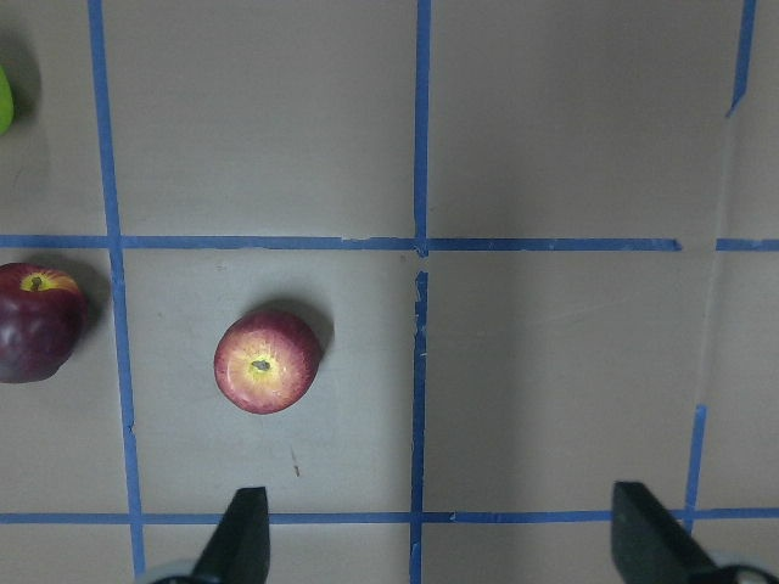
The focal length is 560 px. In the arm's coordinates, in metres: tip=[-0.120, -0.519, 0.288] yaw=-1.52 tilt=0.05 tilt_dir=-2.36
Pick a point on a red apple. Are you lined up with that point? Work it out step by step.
Red apple: pixel (41, 301)
Where the gripper would land: (398, 309)
Offset right in the picture ≈ -0.255 m
Offset up in the picture ≈ 0.022 m
Picture right, in the arm's axes = (cos(yaw), sin(yaw)) = (cos(-1.52), sin(-1.52)) = (0.051, -0.999)
Picture up, in the arm's axes = (-sin(yaw), cos(yaw)) = (0.999, 0.051)
Move = offset right × picture right + offset up × picture up = -0.255 × (0.051, -0.999) + 0.022 × (0.999, 0.051) = (0.009, 0.256) m
Target = tip + move = (-0.120, -0.519) + (0.009, 0.256) = (-0.111, -0.263) m
Length of the move = √(0.009² + 0.256²) = 0.256 m
Lined up (within 0.02 m)? 0.256 ≥ 0.02, so no
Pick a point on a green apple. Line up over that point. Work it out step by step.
Green apple: pixel (6, 102)
Where the gripper would land: (398, 309)
Offset right in the picture ≈ -0.271 m
Offset up in the picture ≈ 0.161 m
Picture right, in the arm's axes = (cos(yaw), sin(yaw)) = (cos(-1.52), sin(-1.52)) = (0.051, -0.999)
Picture up, in the arm's axes = (-sin(yaw), cos(yaw)) = (0.999, 0.051)
Move = offset right × picture right + offset up × picture up = -0.271 × (0.051, -0.999) + 0.161 × (0.999, 0.051) = (0.147, 0.279) m
Target = tip + move = (-0.120, -0.519) + (0.147, 0.279) = (0.027, -0.240) m
Length of the move = √(0.147² + 0.279²) = 0.315 m
Lined up before moving (within 0.02 m)? 0.315 ≥ 0.02, so no
